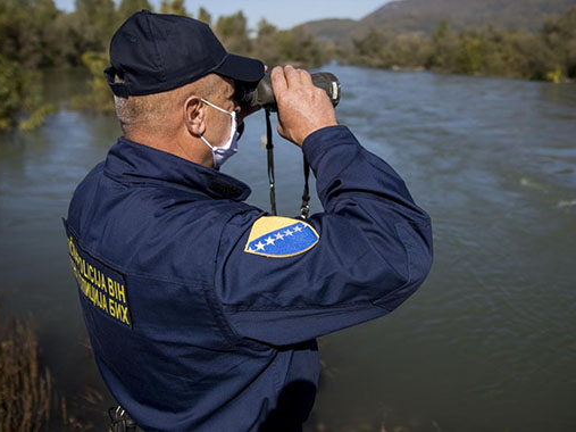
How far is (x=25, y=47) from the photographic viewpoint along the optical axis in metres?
33.9

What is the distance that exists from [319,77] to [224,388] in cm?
87

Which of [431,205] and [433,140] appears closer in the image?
[431,205]

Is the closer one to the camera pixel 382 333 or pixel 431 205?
pixel 382 333

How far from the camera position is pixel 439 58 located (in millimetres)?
49778

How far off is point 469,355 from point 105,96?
15.5 metres

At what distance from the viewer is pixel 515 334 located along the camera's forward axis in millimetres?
4881

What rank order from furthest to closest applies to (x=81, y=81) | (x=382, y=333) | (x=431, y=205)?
(x=81, y=81) > (x=431, y=205) > (x=382, y=333)

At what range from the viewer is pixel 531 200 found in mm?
8036

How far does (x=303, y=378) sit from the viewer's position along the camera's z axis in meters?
1.36

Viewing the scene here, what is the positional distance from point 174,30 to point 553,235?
22.4ft

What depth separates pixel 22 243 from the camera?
22.7 feet

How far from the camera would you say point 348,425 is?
3.69m

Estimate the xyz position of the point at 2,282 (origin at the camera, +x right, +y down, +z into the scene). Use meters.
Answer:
(-3.07, 0.72, 5.83)

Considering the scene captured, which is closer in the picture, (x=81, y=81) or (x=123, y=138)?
(x=123, y=138)

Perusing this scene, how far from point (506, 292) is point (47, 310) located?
4.77 metres

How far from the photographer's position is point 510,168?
386 inches

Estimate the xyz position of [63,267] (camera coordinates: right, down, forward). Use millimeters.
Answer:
(-2584, 597, 6163)

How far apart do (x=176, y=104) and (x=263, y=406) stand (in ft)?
2.51

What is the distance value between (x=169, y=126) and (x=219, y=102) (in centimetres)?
16

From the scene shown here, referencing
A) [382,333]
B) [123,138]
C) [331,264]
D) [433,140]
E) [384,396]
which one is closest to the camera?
[331,264]

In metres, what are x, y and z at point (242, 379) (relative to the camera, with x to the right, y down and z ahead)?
(-0.10, 0.38, 1.21)

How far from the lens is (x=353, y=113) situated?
16452 millimetres
